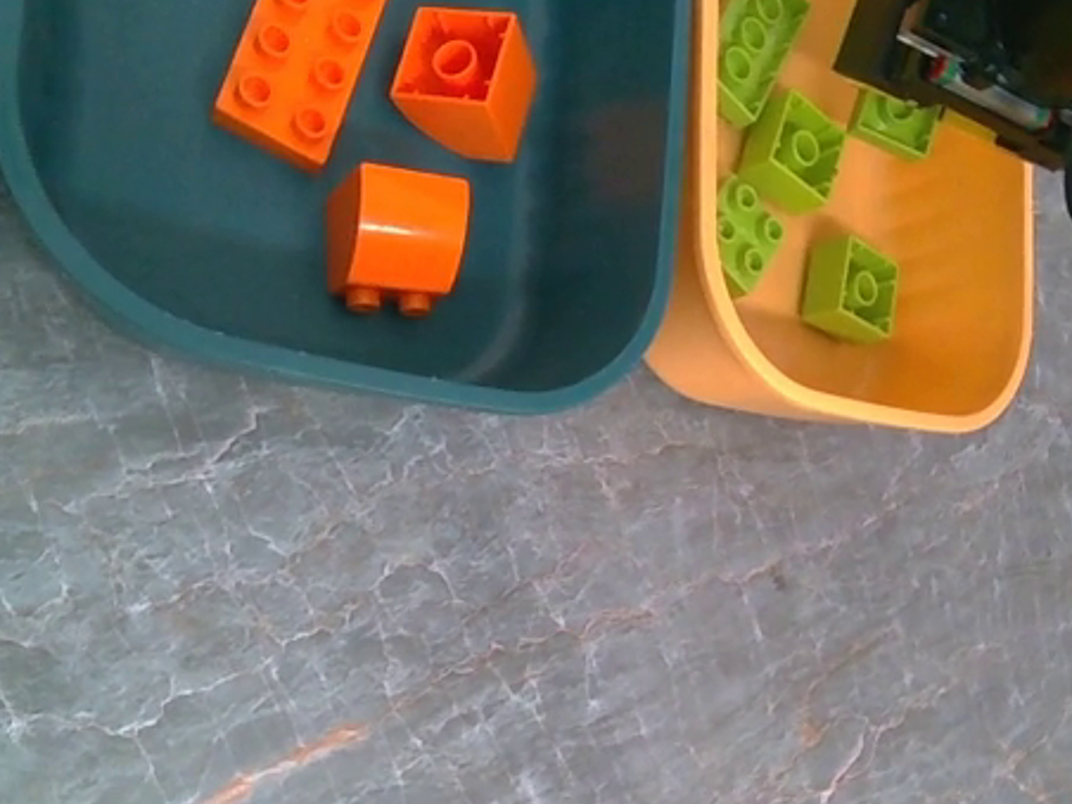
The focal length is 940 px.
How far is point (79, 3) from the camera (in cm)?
23.7
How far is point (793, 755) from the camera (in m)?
0.37
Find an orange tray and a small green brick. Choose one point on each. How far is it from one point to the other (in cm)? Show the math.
Orange tray: at (954, 217), depth ≈ 37.8 cm
Small green brick: at (854, 281), depth ≈ 36.2 cm
Difference across the image ≈ 5.5 cm
Depth difference = 37.8 - 36.2 = 1.6 cm
Straight-line distance = √(difference across the image² + depth difference²) = √(5.5² + 1.6²) = 5.7 cm
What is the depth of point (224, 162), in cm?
25.7
